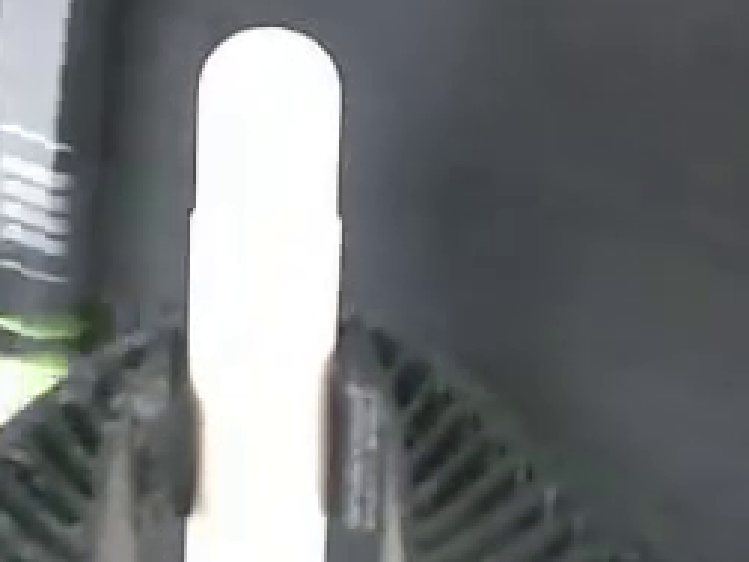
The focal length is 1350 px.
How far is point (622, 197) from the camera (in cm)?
15.7
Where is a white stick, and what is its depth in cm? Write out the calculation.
Position in the image: (268, 212)
Edges: (197, 473), (325, 475)
Apparent span = √((325 - 197)² + (475 - 473)²) = 128 px
Physical span ≈ 1.2 cm
Distance = focal length · physical span / apparent span = 1350 · 1.2 / 128 = 12.7 cm
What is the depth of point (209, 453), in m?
0.12
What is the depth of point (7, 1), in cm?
14.4
